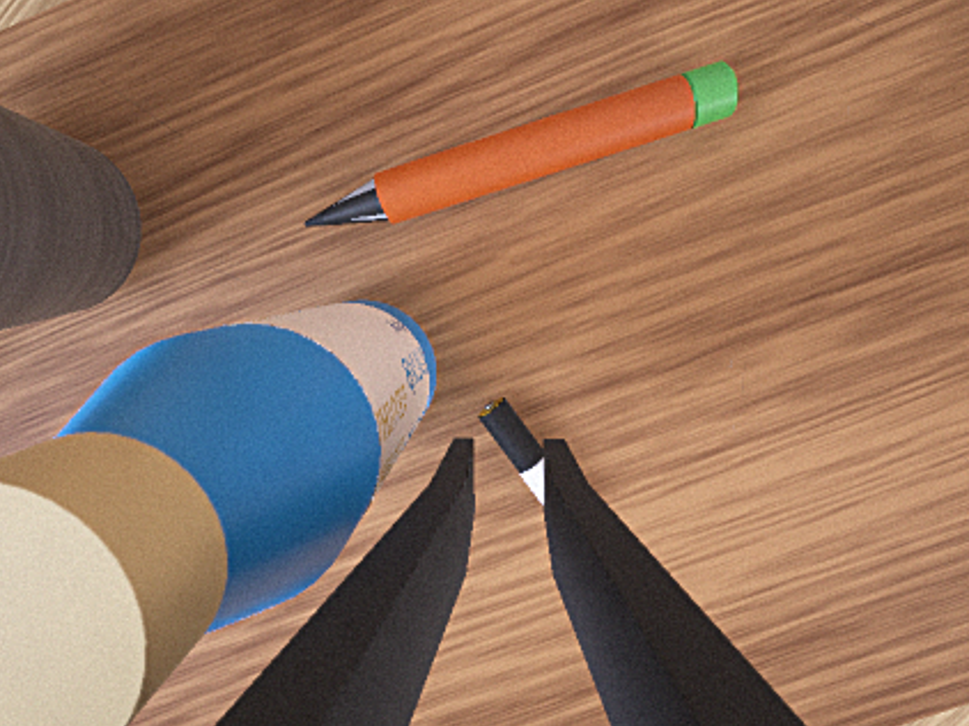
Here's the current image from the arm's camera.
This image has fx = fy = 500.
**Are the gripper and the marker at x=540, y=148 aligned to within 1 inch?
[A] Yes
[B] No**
B

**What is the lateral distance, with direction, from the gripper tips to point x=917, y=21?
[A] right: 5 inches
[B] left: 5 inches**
A

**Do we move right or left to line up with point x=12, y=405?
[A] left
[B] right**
A

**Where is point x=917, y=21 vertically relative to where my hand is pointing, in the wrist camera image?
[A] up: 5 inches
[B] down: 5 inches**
A

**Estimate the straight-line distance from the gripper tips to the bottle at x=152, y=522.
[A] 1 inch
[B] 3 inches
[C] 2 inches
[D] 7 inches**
B

